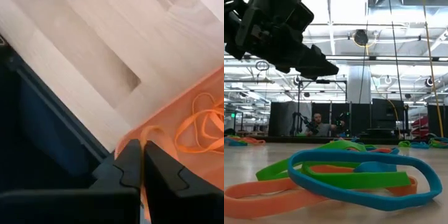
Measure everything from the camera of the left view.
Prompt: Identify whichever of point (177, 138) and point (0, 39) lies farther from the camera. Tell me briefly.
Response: That's point (0, 39).

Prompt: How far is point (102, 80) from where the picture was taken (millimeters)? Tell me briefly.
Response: About 237 mm from the camera.

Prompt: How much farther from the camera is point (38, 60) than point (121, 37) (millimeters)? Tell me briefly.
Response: Around 42 mm, I think.

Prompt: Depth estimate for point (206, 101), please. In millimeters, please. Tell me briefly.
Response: Its depth is about 199 mm.

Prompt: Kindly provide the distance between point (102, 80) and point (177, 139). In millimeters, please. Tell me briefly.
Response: ~108 mm

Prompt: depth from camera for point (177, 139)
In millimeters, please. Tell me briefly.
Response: Maybe 213 mm.

